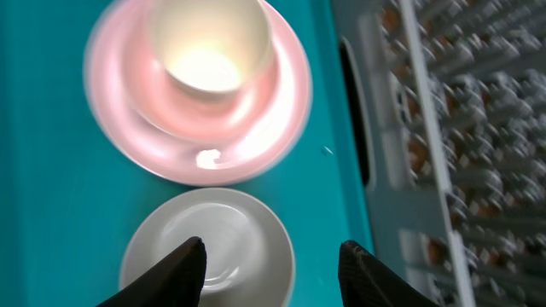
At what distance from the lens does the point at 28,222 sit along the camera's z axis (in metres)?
0.210

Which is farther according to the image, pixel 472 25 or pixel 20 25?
pixel 472 25

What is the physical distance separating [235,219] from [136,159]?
96 mm

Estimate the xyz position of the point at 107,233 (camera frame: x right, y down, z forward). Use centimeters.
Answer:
(-13.6, 6.4, 22.3)

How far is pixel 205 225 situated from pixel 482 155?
0.323 metres

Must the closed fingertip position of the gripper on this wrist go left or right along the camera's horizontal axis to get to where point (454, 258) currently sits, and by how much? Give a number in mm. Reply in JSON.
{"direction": "right", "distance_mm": 125}

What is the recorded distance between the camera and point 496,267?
1.008ft

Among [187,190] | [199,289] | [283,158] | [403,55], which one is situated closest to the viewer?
[199,289]

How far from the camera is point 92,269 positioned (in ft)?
0.715

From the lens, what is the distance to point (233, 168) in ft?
0.805

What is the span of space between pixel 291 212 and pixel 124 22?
0.723 ft

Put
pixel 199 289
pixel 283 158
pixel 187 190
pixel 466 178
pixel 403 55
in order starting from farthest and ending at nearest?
pixel 466 178
pixel 283 158
pixel 187 190
pixel 403 55
pixel 199 289

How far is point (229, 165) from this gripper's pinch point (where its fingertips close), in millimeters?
158

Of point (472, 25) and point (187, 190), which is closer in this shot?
point (187, 190)

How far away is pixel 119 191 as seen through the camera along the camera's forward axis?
22.9 cm

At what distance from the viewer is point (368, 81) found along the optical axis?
0.816ft

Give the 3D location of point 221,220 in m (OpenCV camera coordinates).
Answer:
(-0.046, 0.058, 0.243)

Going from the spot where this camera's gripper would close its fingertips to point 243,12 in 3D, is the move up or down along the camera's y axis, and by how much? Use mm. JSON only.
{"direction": "up", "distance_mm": 131}

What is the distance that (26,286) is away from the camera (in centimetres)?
20.6

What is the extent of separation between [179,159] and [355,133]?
0.172 metres

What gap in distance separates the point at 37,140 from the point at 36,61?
65 mm

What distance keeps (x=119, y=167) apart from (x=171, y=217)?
0.198 ft

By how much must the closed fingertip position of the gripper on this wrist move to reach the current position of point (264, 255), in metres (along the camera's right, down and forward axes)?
(-0.007, 0.055, 0.148)

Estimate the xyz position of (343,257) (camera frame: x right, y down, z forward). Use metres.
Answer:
(0.023, 0.034, 0.093)

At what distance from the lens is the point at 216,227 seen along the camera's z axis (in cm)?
24.2

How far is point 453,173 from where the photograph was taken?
315 mm

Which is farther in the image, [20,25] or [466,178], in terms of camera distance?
[466,178]
